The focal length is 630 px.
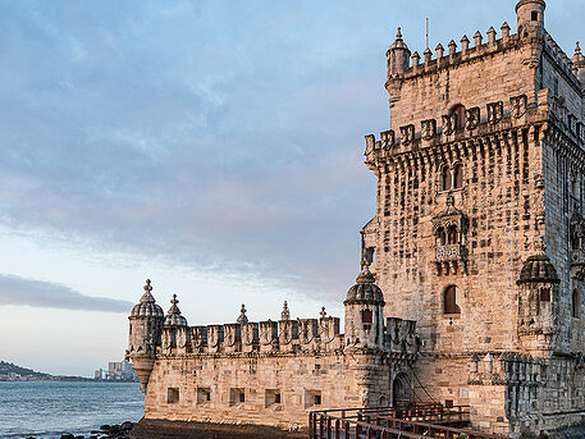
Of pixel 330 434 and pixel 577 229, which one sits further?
pixel 577 229

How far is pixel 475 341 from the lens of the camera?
27.9 metres

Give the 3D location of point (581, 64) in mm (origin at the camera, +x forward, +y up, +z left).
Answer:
(34858, 8904, -16534)

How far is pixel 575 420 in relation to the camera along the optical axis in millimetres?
28634

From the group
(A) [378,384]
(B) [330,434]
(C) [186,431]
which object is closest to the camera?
(B) [330,434]

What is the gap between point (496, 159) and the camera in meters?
28.9

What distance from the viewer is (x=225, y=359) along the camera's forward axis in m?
34.2

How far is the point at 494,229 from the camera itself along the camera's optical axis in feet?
92.7

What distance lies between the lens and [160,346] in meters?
37.8

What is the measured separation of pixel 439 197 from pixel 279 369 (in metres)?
11.6

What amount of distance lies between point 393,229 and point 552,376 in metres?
10.8

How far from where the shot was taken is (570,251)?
29092 millimetres

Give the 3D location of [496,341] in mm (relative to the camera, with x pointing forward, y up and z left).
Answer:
(27134, -5466, -9284)

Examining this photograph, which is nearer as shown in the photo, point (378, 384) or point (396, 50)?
point (378, 384)

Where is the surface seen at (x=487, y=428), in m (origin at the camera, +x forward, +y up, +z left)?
(23.72, -8.40, -7.85)

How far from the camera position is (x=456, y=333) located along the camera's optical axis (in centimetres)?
2869

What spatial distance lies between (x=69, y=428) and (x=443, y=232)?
45.6 m

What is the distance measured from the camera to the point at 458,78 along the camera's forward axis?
3181 centimetres

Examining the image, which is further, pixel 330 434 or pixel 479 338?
pixel 479 338

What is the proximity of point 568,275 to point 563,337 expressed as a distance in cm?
312

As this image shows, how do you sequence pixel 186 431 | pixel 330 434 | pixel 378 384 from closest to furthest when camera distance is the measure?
pixel 330 434, pixel 378 384, pixel 186 431

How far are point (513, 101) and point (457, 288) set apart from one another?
9064 mm

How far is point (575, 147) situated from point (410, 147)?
325 inches
